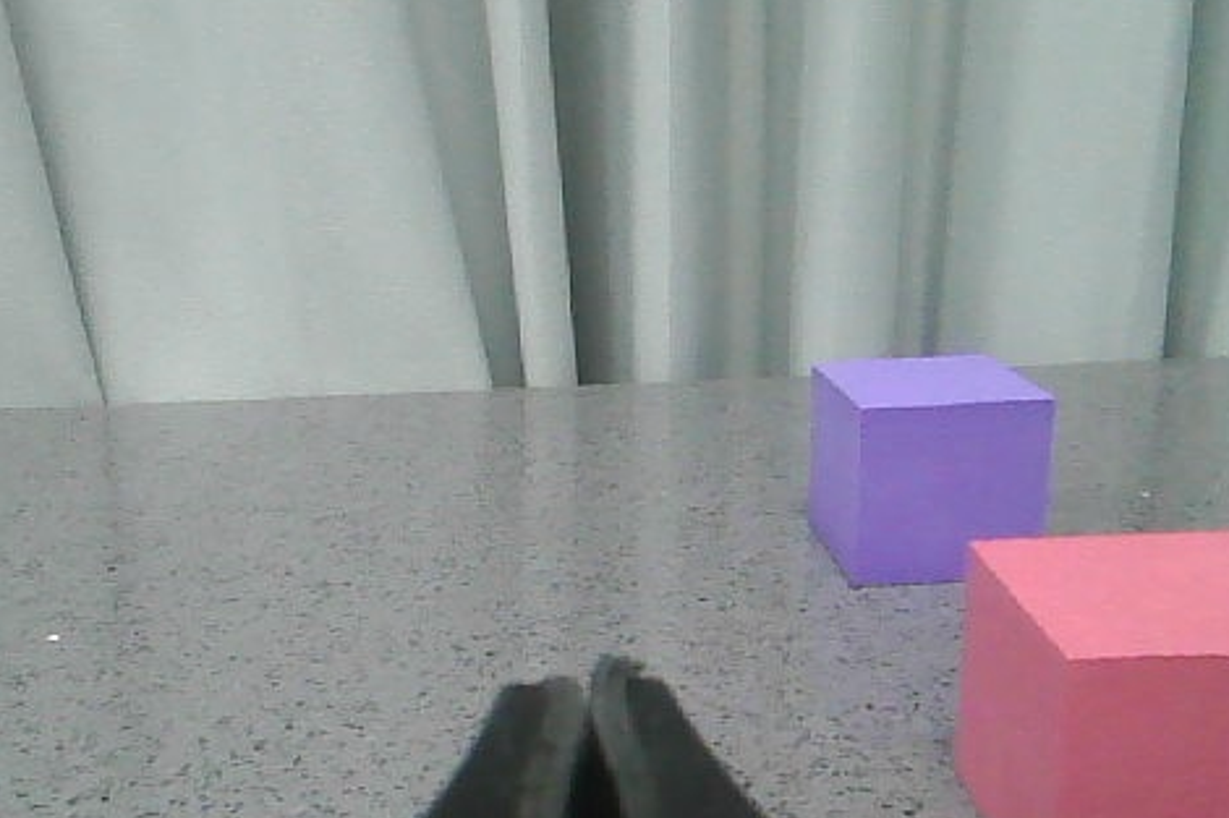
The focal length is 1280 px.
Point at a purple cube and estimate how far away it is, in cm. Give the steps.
Pixel: (929, 448)
Endpoints: (811, 470), (1049, 470)
Size in pixels = 1049 - 811 = 238 px
Actual size ≈ 7.9 cm
Distance = focal length · actual size / size in pixels = 1280 · 7.9 / 238 = 42.5 cm
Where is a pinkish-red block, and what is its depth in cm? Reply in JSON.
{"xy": [1167, 733], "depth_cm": 23.7}
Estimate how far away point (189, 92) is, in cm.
60.8
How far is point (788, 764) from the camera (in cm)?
31.0
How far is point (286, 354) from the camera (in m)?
0.652
